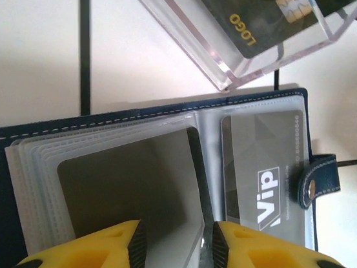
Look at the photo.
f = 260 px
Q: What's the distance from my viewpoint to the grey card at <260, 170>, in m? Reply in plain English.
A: Measured from the camera, the grey card at <260, 170> is 0.121 metres away.
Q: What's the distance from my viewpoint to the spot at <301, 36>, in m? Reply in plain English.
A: Measured from the camera, the spot at <301, 36> is 0.097 metres away.
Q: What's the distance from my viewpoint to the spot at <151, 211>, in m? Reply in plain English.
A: Measured from the camera, the spot at <151, 211> is 0.093 metres away.
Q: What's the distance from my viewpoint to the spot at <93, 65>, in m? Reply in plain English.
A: Measured from the camera, the spot at <93, 65> is 0.093 metres away.
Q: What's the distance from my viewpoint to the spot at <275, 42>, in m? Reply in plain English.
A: Measured from the camera, the spot at <275, 42> is 0.107 metres away.
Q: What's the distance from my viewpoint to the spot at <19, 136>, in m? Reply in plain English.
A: Measured from the camera, the spot at <19, 136> is 0.075 metres away.
